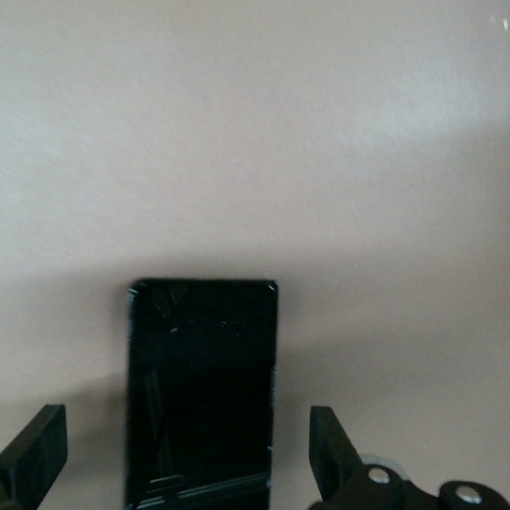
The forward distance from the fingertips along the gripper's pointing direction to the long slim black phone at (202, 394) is 13 mm.
